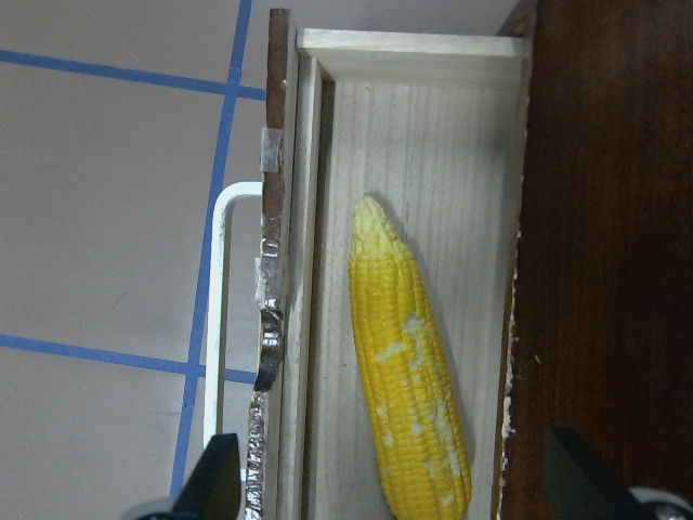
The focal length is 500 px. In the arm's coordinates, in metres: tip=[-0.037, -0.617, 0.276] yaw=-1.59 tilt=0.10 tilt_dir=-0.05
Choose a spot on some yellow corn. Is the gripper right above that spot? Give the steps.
Yellow corn: pixel (405, 376)
Where the gripper would land: (372, 367)
Error right in the picture ≈ 0.017 m
Error up in the picture ≈ -0.005 m
Picture right, in the arm's axes = (cos(yaw), sin(yaw)) = (cos(-1.59), sin(-1.59)) = (-0.019, -1.000)
Picture up, in the arm's axes = (-sin(yaw), cos(yaw)) = (1.000, -0.019)
Move = error right × picture right + error up × picture up = 0.017 × (-0.019, -1.000) + (-0.005) × (1.000, -0.019) = (-0.005, -0.017) m
New position = tip + move = (-0.037, -0.617) + (-0.005, -0.017) = (-0.042, -0.634) m
Distance to move = √((-0.005)² + (-0.017)²) = 0.018 m
Lined up (within 0.02 m)? 0.018 < 0.02, so yes
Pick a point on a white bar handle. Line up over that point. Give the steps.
White bar handle: pixel (236, 192)
Where the gripper would land: (372, 367)
Error right in the picture ≈ -0.080 m
Error up in the picture ≈ 0.100 m
Picture right, in the arm's axes = (cos(yaw), sin(yaw)) = (cos(-1.59), sin(-1.59)) = (-0.019, -1.000)
Picture up, in the arm's axes = (-sin(yaw), cos(yaw)) = (1.000, -0.019)
Move = error right × picture right + error up × picture up = -0.080 × (-0.019, -1.000) + 0.100 × (1.000, -0.019) = (0.102, 0.078) m
New position = tip + move = (-0.037, -0.617) + (0.102, 0.078) = (0.065, -0.539) m
Distance to move = √(0.102² + 0.078²) = 0.128 m
Lined up to begin with (within 0.02 m)? 0.128 ≥ 0.02, so no
